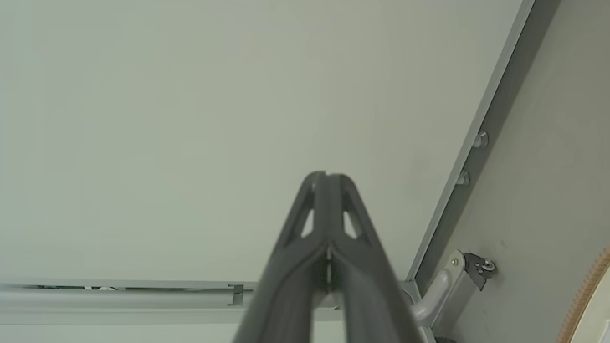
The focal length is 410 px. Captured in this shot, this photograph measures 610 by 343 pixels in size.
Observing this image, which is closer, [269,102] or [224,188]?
[269,102]

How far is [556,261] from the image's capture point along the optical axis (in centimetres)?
62.9

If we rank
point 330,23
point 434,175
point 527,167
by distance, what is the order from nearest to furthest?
point 330,23, point 527,167, point 434,175

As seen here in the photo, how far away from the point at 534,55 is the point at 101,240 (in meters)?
0.881

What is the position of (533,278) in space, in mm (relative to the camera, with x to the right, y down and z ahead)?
(379, 177, 677)

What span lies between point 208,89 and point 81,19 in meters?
0.201

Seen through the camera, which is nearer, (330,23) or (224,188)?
(330,23)

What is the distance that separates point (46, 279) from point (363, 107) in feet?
2.457

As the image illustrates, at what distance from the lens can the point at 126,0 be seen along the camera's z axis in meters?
0.569

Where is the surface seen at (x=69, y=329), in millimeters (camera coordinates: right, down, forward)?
(-425, 286, 759)

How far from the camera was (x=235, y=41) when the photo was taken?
2.029 feet

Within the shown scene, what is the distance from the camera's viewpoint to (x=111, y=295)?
869 mm

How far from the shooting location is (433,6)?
0.610 metres

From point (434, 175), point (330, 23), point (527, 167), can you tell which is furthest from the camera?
point (434, 175)

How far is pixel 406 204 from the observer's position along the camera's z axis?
0.853m

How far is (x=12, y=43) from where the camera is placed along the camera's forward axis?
0.582 meters

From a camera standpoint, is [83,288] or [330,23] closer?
[330,23]

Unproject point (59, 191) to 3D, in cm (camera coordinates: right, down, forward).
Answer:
(-44.1, 3.7, 74.7)

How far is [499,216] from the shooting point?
30.39 inches

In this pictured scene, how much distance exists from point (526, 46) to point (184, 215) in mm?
709

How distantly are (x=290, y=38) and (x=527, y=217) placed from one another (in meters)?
0.498

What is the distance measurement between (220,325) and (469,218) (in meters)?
0.556

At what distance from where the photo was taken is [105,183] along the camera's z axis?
74.5cm
